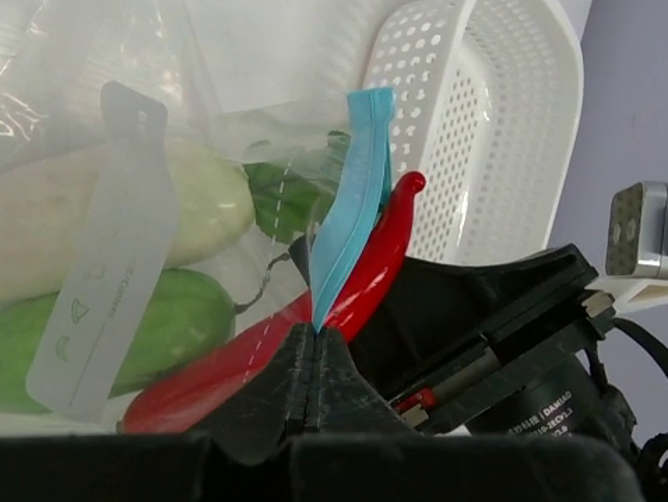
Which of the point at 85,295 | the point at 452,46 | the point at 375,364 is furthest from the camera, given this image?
the point at 452,46

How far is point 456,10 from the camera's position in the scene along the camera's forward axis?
327 millimetres

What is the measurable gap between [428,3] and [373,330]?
24.1cm

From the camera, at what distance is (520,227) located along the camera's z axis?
1.701 ft

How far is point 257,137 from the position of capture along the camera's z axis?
336mm

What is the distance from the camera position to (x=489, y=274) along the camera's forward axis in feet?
0.720

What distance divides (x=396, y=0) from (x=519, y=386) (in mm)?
313

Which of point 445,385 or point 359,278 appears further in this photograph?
point 445,385

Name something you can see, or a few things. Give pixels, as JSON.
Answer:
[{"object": "clear crinkly plastic bag", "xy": [13, 46]}]

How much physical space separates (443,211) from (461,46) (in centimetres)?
14.4

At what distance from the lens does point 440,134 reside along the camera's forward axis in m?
0.485

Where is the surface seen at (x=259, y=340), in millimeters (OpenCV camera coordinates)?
(-25, 30, 182)

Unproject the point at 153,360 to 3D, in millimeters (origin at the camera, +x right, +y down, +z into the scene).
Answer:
(-70, 42, 209)

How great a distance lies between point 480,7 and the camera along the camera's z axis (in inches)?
16.07

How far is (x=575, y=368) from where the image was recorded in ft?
0.703

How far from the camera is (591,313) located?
0.193 meters

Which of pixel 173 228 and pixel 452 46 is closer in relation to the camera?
pixel 173 228

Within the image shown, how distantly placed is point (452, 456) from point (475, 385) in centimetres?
17.9
